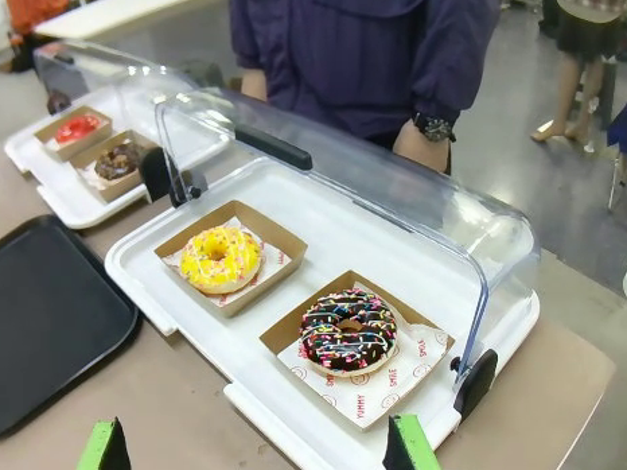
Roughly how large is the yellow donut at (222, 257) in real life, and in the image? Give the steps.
Real span: about 8.9 cm
Opposite edges: (194, 285), (247, 233)
Span in pixels = sqrt((247 - 194)^2 + (285 - 233)^2) = 74 px
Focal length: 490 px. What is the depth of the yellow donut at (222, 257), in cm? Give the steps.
Depth = focal length * real span / span in pixels = 490 * 8.9 / 74 = 58.9 cm
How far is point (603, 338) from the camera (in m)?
1.380
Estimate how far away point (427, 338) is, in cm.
45.7
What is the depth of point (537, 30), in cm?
365.3
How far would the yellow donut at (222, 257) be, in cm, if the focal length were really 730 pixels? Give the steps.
Depth = focal length * real span / span in pixels = 730 * 8.9 / 74 = 87.8 cm
